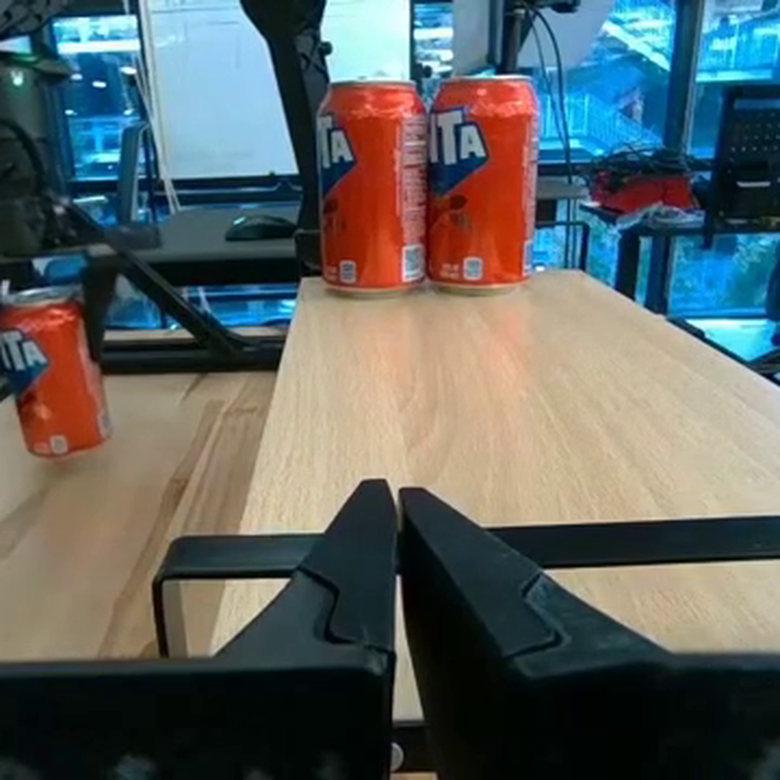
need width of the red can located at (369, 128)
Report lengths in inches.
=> It measures about 2.4 in.
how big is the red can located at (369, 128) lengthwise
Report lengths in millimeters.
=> It's 117 mm long.
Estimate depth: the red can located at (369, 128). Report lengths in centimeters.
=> The camera is 39.0 cm from the red can located at (369, 128).
